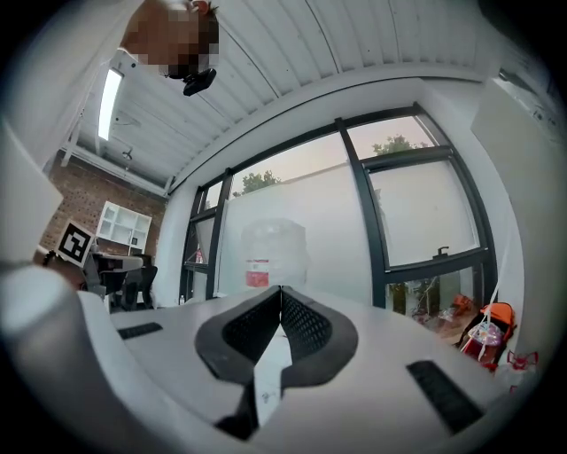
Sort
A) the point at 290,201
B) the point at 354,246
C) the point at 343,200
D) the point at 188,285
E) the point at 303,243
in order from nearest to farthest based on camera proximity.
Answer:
the point at 303,243, the point at 354,246, the point at 343,200, the point at 290,201, the point at 188,285

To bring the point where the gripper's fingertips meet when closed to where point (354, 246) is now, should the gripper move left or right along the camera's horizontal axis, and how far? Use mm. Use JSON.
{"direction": "right", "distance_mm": 516}

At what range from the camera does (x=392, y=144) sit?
92.7 cm

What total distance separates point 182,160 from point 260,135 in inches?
66.65

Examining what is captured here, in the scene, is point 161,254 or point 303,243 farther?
point 161,254

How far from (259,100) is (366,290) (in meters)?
2.12

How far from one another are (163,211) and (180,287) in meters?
1.89

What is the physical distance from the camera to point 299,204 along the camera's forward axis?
1.21 m

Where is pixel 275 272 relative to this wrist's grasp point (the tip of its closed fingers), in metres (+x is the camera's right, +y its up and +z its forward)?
(-0.019, -0.121, 0.331)

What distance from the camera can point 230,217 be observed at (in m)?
1.68

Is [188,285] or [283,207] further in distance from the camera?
[188,285]

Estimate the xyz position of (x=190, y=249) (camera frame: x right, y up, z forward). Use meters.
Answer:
(-1.597, -0.484, 2.013)

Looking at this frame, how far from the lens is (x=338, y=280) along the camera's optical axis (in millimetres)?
858

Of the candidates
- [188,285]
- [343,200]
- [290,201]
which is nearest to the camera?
[343,200]

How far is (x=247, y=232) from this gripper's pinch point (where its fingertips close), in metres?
0.45

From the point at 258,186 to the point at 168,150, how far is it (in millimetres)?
1876

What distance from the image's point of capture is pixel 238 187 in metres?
1.83

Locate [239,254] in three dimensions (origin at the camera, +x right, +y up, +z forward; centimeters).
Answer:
(-47.8, -36.0, 142.0)

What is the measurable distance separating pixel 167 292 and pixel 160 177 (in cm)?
247.6

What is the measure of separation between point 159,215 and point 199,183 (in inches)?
53.75

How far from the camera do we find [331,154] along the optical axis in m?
1.22

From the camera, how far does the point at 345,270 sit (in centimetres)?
85.6

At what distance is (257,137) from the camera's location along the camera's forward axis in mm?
1513

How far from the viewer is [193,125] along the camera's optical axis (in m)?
1.44

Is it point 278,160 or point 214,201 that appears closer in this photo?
point 278,160

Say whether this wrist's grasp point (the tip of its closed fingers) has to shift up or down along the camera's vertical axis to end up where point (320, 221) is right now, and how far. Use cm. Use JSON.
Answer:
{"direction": "up", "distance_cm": 5.6}

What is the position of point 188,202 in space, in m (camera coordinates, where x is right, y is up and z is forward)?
(-1.762, 0.352, 2.183)
